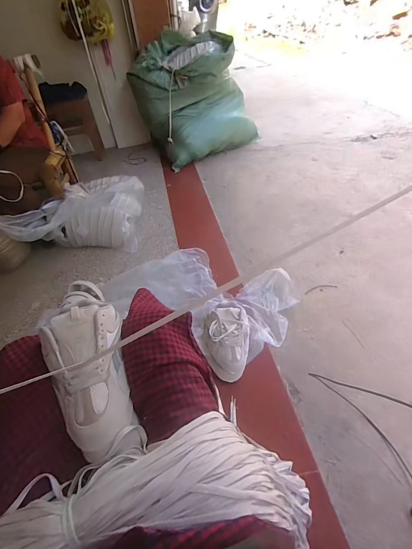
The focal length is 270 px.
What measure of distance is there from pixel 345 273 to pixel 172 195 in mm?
941

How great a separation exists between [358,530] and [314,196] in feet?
4.215

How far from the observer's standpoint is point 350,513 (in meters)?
0.673

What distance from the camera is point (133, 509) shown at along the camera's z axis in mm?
305

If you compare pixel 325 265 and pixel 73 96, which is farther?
pixel 73 96

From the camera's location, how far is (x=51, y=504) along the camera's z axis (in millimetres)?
318

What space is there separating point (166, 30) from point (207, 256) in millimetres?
1367

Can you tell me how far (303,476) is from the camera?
69.5cm

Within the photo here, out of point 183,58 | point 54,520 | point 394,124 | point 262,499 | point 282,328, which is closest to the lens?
point 54,520

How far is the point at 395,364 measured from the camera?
91.9 centimetres

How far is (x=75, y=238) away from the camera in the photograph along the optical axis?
1.201 m

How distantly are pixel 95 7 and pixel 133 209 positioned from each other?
1.100 meters

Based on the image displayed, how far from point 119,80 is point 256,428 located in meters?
2.047

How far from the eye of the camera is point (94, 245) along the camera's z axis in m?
1.237

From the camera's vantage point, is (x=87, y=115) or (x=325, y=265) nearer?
(x=325, y=265)

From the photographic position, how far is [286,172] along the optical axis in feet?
5.590

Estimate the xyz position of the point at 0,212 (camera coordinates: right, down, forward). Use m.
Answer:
(-0.877, -0.266, 1.027)

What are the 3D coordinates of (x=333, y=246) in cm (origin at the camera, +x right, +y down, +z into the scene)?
(55.7, -13.2, 125.7)

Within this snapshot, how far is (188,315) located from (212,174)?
53.15 inches

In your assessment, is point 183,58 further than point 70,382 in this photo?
Yes

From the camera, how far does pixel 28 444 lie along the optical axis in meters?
0.354

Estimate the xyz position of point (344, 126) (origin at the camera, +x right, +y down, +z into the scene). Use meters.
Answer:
(1.076, -1.182, 2.171)

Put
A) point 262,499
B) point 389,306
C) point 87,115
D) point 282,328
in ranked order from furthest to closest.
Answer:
point 87,115 → point 389,306 → point 282,328 → point 262,499
